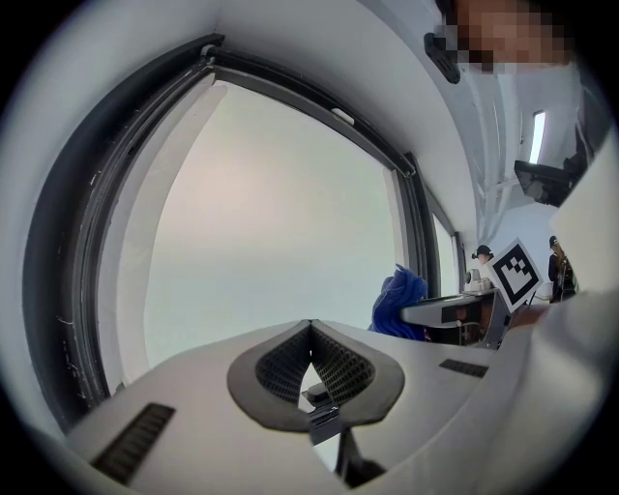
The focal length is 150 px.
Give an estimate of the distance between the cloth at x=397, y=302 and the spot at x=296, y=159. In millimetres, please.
369 millimeters
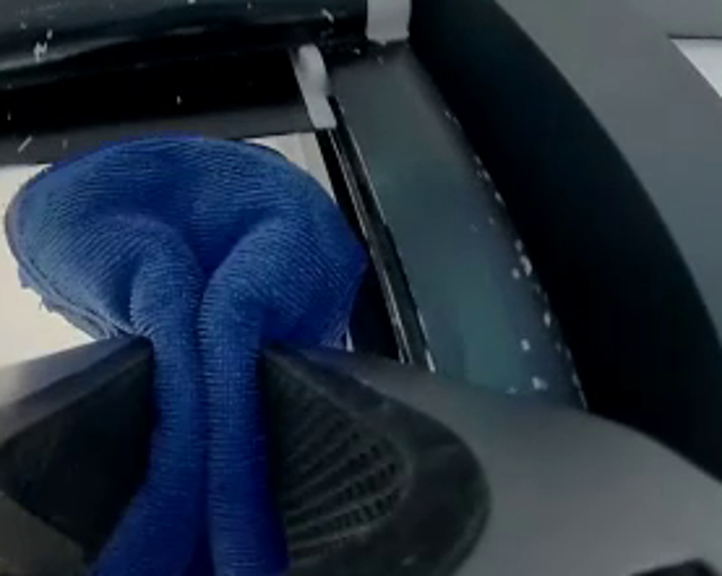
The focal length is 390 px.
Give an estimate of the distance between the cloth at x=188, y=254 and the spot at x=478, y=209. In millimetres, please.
81 millimeters
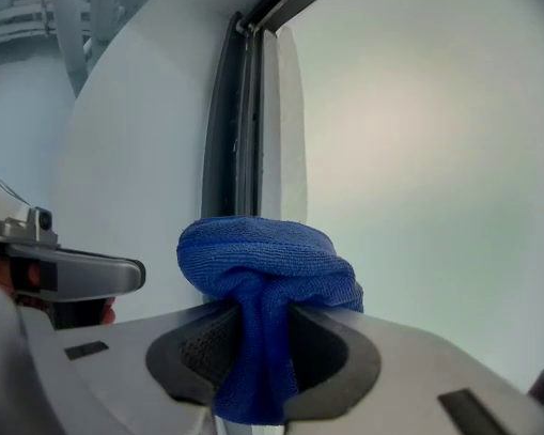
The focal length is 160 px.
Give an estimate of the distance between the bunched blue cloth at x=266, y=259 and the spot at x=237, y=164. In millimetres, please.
198 millimeters
